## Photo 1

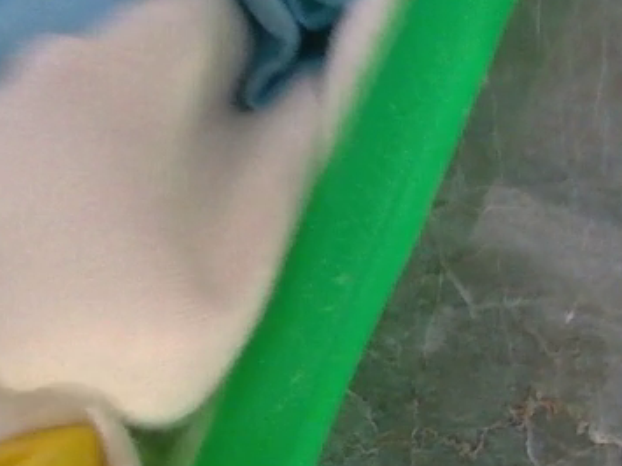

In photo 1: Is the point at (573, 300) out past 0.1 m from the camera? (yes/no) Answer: Yes
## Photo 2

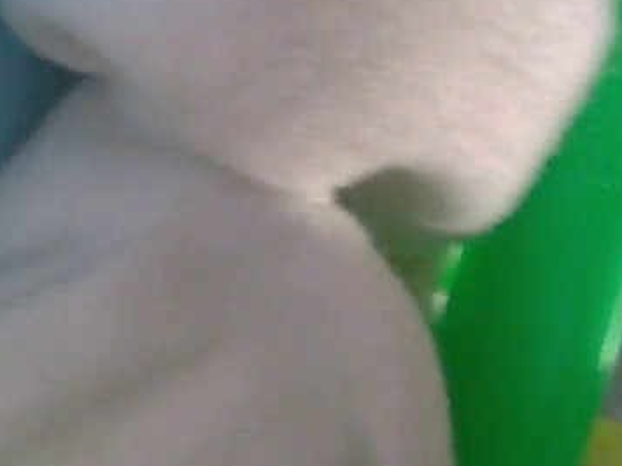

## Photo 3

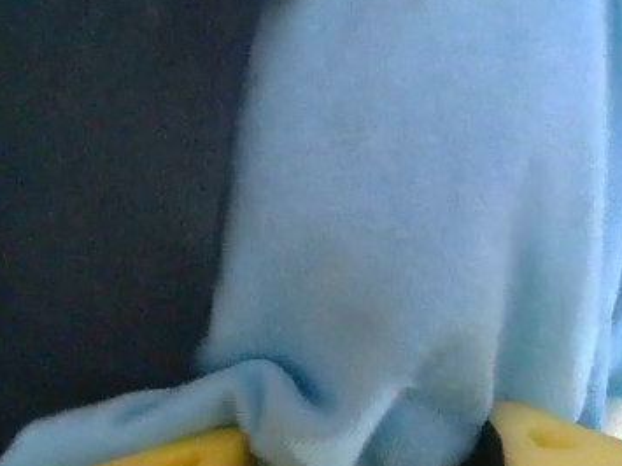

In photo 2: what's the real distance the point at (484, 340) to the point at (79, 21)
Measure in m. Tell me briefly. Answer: About 0.059 m, straight-line.
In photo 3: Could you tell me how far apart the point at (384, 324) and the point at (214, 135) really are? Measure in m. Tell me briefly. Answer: Approximately 0.032 m.
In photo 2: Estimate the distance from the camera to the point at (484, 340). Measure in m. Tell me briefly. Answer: The point at (484, 340) sits about 0.081 m away.
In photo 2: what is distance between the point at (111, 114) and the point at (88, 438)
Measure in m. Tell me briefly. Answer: roughly 0.035 m
